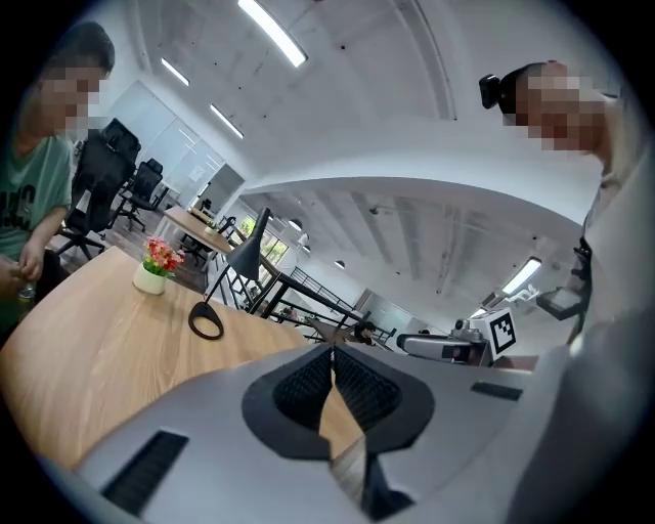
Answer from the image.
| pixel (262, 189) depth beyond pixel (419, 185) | 2.5 m |
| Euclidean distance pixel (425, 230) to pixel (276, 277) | 3.2 m |
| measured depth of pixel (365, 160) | 1.5 m |
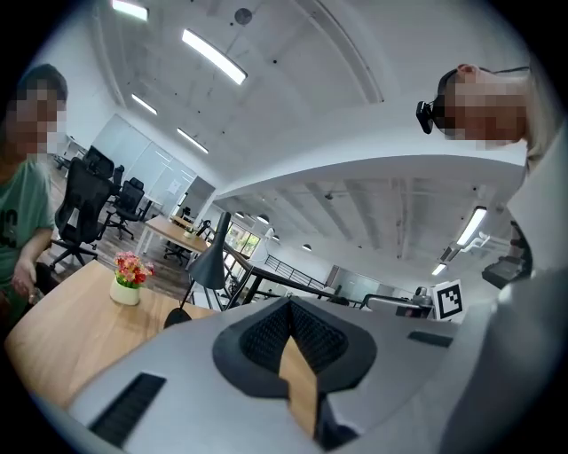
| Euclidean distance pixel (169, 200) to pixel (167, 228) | 3.2 m |
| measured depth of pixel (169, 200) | 3.7 m |
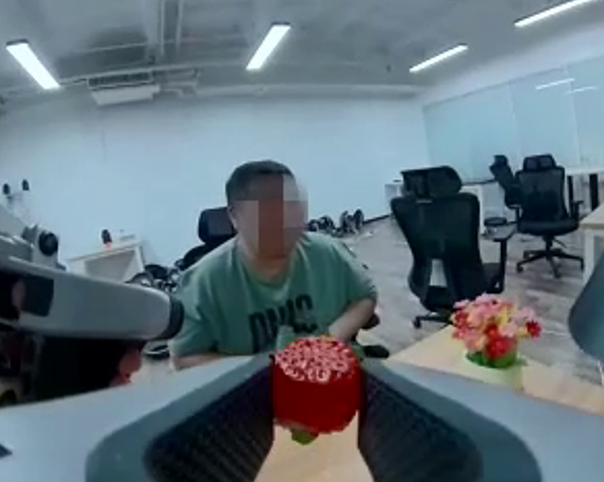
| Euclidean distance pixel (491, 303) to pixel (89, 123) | 5.5 m |
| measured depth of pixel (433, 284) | 1.7 m |
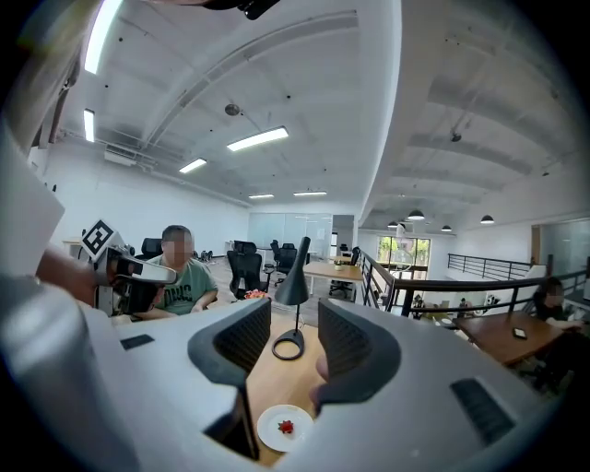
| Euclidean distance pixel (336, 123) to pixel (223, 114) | 2.3 m |
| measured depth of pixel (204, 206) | 4.8 m |
